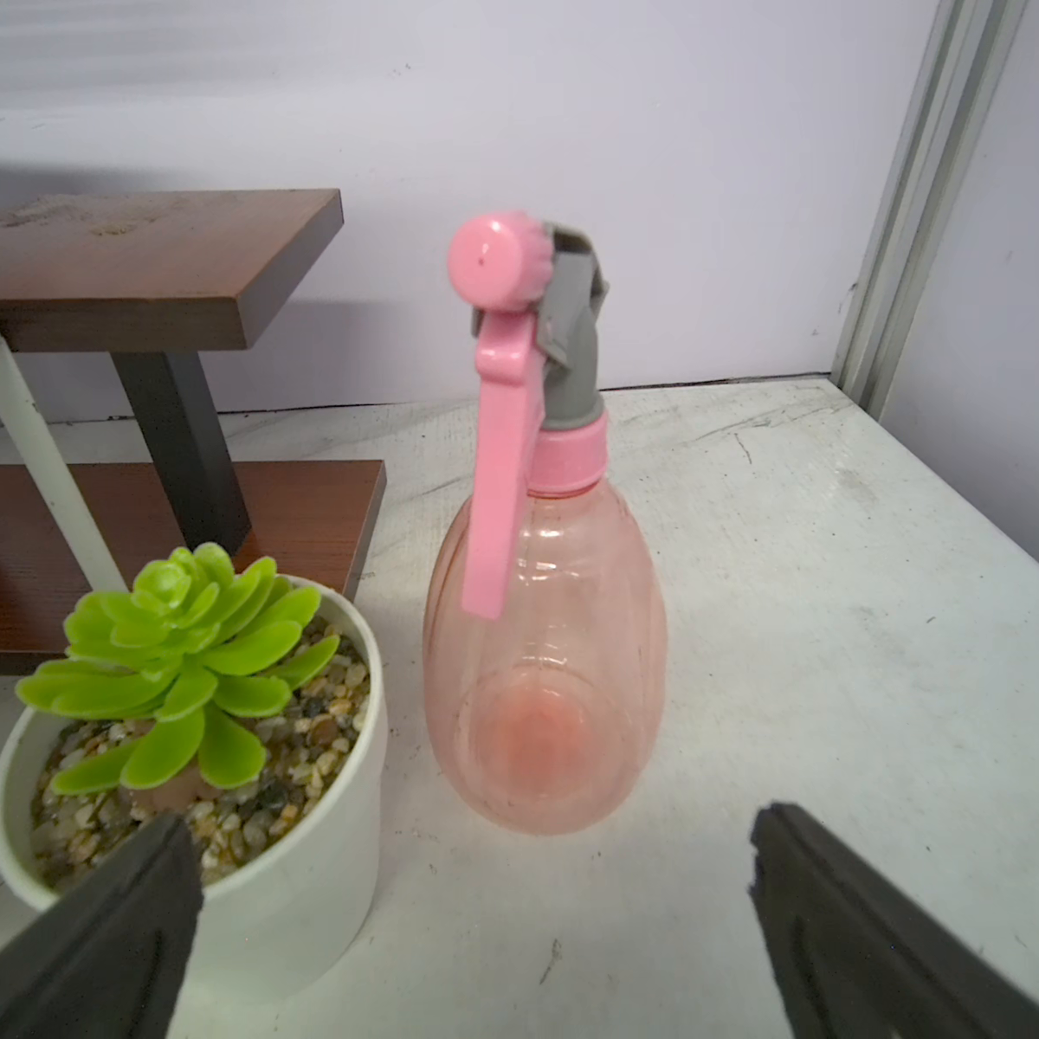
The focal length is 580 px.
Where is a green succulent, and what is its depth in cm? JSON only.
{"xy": [177, 651], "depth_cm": 12.9}
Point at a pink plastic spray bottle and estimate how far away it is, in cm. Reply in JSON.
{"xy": [546, 611], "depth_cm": 16.0}
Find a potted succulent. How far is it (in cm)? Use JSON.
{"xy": [247, 683], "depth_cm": 13.6}
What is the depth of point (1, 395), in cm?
17.8
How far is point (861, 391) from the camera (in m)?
0.461
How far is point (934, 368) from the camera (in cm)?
40.7
